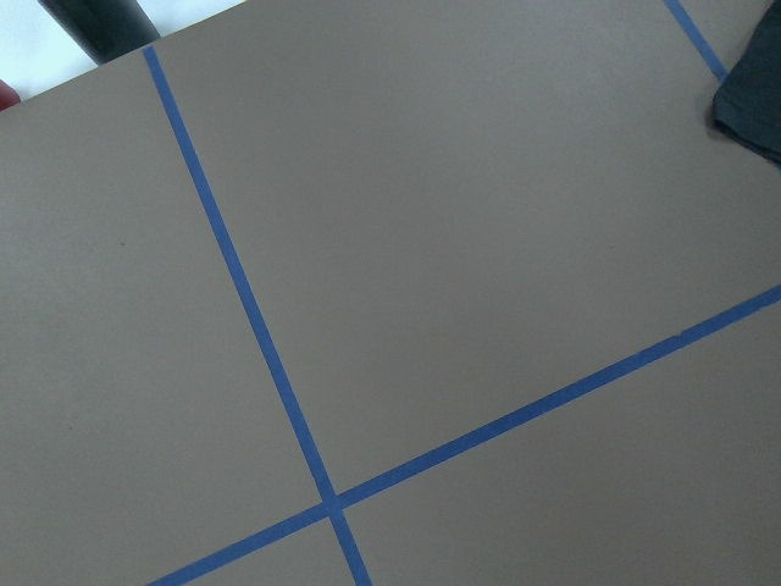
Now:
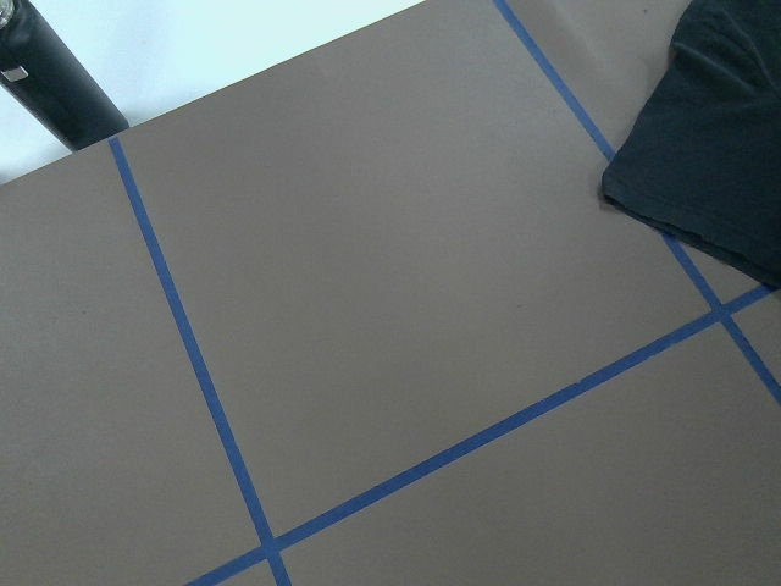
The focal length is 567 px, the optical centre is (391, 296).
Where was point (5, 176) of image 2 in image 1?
[29, 90]
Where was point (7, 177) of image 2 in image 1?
[32, 92]
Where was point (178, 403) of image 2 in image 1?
[229, 346]
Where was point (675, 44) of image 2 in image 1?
out of view
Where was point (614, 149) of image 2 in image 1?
[726, 67]
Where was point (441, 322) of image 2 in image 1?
[522, 263]
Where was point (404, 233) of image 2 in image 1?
[480, 161]
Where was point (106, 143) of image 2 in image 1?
[140, 54]
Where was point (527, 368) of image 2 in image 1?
[620, 316]
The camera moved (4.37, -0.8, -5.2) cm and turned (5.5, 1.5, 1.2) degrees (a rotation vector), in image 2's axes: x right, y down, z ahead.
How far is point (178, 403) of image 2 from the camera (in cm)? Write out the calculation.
Same point in image 1: (229, 346)
Lens distortion: small
Corrected for the turn = (229, 346) rotated by (-5.5, -1.5, -1.2) degrees = (212, 406)
Parallax in x = 212 − 178 = 34 px
Pixels from centre = 212 − 391 = -179 px
Depth = (focal length × move right − pixels from centre × move ahead) ÷ parallax = (567 × 4.37 − (-179) × (-5.2)) ÷ 34 = (2477.79 − 930.8) ÷ 34 = 1546.99 ÷ 34 = 45.5 cm
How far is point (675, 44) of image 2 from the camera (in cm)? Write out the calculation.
Same point in image 1: out of view, so can't triangulate
Depth ≈ 54.0 cm
